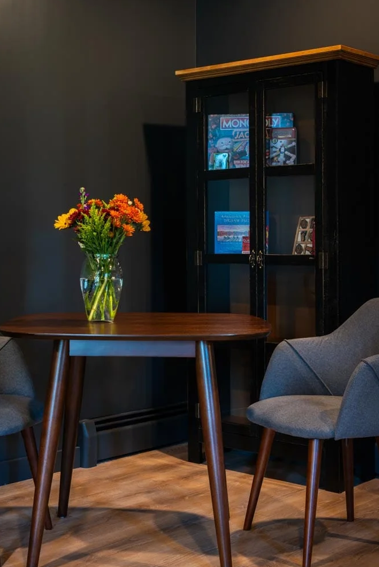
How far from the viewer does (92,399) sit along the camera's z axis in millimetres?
4491

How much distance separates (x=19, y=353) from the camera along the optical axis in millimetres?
3490

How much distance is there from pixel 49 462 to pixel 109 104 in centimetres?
221

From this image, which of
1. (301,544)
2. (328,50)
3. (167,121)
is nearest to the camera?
(301,544)

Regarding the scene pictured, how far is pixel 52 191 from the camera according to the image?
14.0 feet

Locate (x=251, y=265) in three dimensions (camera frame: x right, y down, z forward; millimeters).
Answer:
(293, -84, 4271)

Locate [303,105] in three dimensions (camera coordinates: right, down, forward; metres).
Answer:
(0.52, -0.82, 4.10)

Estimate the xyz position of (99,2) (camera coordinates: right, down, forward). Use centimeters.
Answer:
(-46, -144, 450)

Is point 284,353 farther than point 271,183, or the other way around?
point 271,183

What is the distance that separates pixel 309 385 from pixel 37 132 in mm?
1761

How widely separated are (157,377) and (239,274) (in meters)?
0.84

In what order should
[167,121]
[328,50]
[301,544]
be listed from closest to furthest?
1. [301,544]
2. [328,50]
3. [167,121]

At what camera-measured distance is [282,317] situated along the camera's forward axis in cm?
421

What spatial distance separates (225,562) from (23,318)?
1.20m

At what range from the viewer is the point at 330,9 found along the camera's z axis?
445 cm

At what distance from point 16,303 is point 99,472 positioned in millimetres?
907

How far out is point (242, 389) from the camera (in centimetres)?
441

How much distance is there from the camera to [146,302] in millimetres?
4793

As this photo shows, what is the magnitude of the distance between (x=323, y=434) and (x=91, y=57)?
239 centimetres

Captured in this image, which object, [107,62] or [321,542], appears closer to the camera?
[321,542]

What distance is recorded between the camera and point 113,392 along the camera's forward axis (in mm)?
4593

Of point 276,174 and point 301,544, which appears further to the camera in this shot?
point 276,174

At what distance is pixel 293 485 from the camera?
407cm
